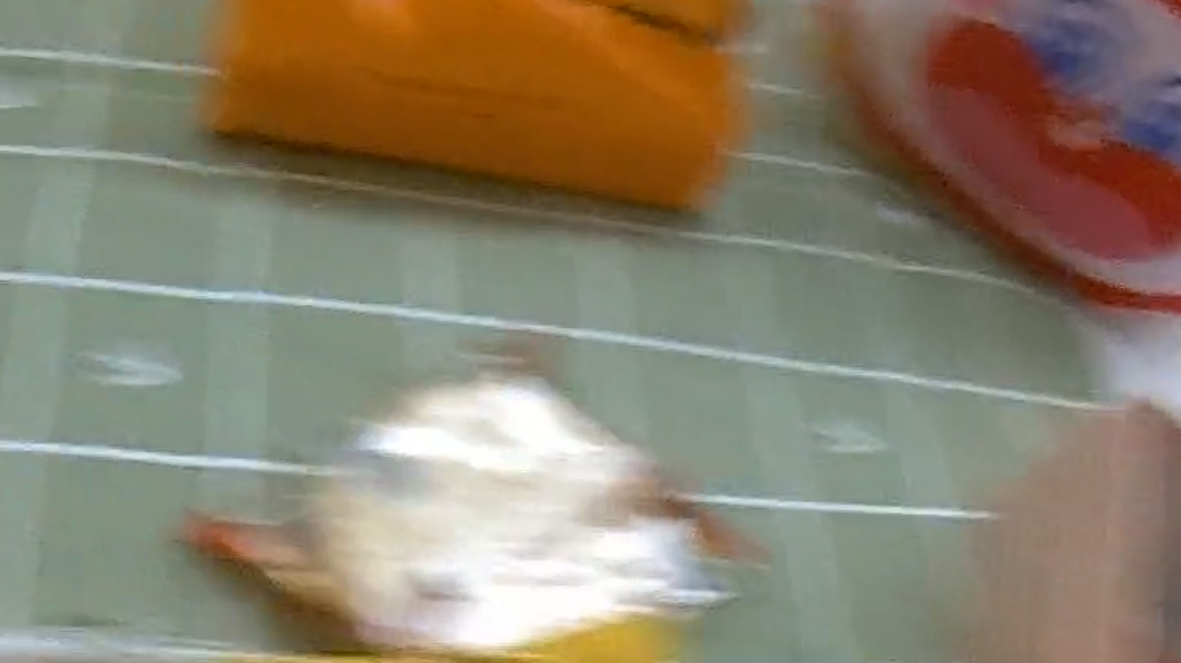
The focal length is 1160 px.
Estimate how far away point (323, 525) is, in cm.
24.9
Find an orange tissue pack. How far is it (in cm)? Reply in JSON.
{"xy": [482, 41], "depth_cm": 29.2}
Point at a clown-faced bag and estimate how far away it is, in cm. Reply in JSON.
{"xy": [1132, 11], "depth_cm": 31.4}
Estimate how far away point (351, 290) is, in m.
0.299
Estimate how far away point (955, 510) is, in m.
0.319
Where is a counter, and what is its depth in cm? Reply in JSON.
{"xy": [109, 242], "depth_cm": 28.5}
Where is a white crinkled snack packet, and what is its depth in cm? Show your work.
Location: (498, 522)
Edge pixels: (259, 566), (657, 477)
Apparent size = sqrt((657 - 259)^2 + (566 - 477)^2) = 408 px
True size: about 9.4 cm
Depth = focal length * true size / apparent size = 1160 * 9.4 / 408 = 26.7 cm
